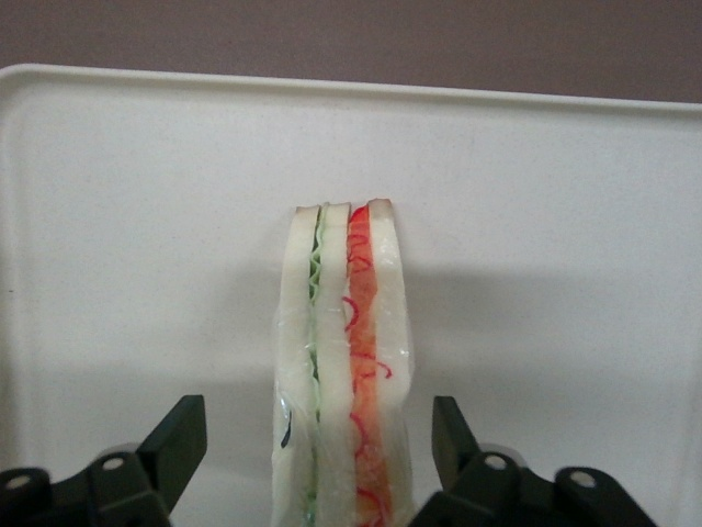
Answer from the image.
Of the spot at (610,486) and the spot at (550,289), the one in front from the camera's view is the spot at (610,486).
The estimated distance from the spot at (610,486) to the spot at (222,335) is 174 millimetres.
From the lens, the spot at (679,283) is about 217 millimetres away.
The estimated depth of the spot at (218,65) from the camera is 197 millimetres.
